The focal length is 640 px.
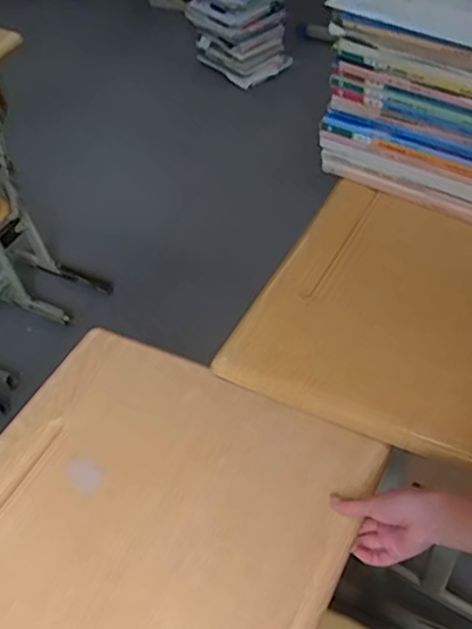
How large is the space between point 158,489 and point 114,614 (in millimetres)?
130

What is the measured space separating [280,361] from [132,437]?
0.611ft

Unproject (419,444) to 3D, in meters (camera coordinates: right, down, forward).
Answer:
(0.192, 0.136, 0.648)

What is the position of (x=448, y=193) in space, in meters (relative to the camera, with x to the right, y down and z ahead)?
(0.282, -0.158, 0.850)

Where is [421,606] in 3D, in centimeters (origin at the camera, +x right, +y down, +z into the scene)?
(36.9, 58.3, 120.2)

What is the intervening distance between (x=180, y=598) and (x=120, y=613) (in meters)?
0.056

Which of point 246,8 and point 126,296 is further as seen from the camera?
point 246,8

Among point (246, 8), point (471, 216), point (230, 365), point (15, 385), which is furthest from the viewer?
point (246, 8)

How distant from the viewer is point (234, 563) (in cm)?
60.0

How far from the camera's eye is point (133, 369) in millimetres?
756

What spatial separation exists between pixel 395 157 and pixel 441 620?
898mm

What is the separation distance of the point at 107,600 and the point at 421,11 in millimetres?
717

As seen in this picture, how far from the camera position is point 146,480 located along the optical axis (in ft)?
2.180

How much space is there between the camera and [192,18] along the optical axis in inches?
102.40

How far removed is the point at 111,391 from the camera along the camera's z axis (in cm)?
73.7

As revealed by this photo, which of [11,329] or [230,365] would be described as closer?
[230,365]

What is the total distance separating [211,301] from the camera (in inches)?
76.38

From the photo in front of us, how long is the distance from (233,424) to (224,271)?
47.56 inches

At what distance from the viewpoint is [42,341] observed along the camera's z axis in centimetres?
185.2

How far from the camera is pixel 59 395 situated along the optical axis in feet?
2.466

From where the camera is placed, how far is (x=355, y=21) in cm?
78.2

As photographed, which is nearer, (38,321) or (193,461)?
(193,461)

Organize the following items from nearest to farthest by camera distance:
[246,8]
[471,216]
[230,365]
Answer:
[230,365]
[471,216]
[246,8]
